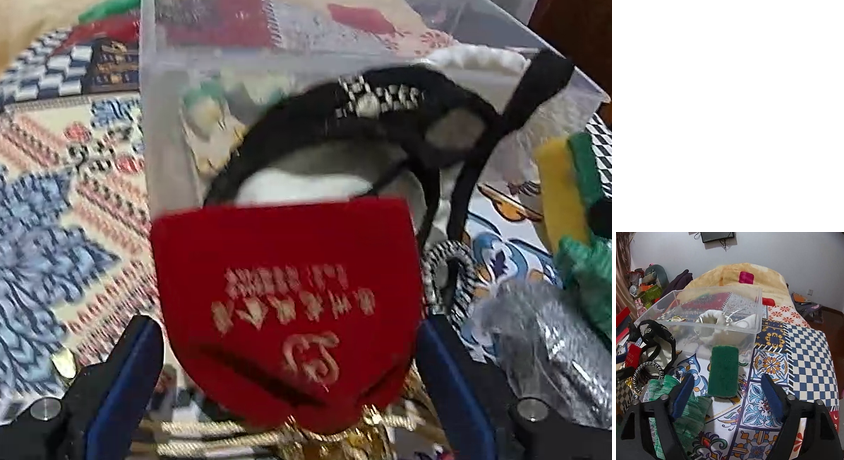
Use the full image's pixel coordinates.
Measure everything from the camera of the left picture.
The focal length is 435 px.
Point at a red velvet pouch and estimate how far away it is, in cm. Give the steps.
Pixel: (290, 297)
Edge pixels: (283, 204), (296, 422)
Size in pixels = √((296 − 283)² + (422 − 204)²) = 218 px
Physical size ≈ 6.0 cm
Distance from the camera = focal length × physical size / size in pixels = 435 × 6.0 / 218 = 12.0 cm
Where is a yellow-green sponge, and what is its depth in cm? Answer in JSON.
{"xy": [564, 192], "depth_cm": 19.2}
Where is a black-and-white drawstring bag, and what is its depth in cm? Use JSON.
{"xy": [374, 121], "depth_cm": 13.6}
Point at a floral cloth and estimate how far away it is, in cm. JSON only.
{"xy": [213, 121], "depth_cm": 14.5}
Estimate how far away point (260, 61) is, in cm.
13.2
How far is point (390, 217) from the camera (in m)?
0.118
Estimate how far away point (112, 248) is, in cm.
16.3
